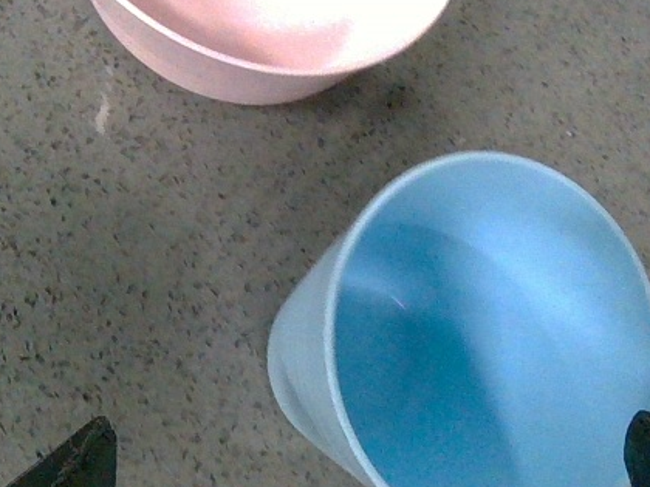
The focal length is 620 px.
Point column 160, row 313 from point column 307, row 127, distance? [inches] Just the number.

3.0

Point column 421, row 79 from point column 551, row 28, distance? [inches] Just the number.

2.6

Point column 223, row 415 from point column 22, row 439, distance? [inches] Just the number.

2.0

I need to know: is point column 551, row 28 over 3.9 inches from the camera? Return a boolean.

true

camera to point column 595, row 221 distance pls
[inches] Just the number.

5.1

